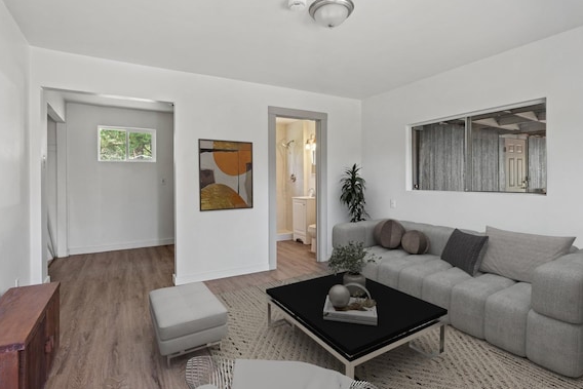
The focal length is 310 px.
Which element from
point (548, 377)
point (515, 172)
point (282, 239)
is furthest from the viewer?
point (282, 239)

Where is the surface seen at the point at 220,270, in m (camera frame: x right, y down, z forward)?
(-1.00, 1.06, 4.24)

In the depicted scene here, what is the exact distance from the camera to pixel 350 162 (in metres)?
5.31

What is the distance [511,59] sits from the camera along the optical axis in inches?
132

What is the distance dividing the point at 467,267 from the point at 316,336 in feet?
6.21

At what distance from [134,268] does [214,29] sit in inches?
144

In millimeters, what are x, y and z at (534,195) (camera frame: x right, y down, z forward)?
(2510, 10, 3234)

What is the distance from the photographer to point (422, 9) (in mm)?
2534

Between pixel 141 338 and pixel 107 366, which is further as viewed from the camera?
pixel 141 338

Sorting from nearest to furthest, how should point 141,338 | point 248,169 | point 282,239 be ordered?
point 141,338 → point 248,169 → point 282,239

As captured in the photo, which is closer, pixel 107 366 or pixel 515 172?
pixel 107 366

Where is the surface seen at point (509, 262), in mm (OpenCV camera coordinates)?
(2049, 637, 2934)

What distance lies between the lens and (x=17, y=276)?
271 cm

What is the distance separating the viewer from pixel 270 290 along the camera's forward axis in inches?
104

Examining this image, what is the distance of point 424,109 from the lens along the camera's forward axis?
170 inches

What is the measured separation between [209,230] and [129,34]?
8.02 feet

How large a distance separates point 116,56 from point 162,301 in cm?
275

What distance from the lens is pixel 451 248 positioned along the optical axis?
336 centimetres

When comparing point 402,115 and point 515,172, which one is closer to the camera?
point 515,172

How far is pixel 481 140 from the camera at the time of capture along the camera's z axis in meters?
3.85

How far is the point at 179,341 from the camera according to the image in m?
2.17

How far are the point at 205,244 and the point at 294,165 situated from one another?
11.5 feet

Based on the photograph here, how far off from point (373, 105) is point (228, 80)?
2.43 m
